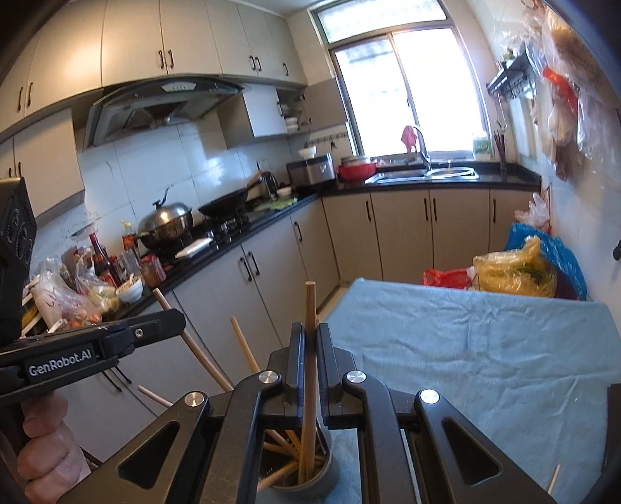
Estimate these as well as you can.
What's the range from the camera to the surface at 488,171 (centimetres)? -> 112 cm
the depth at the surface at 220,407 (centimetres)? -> 6 cm
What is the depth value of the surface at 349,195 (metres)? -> 1.47 m
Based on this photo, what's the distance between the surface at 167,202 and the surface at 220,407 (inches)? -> 58 in
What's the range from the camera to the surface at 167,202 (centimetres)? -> 122 cm
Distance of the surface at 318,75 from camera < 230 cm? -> Yes
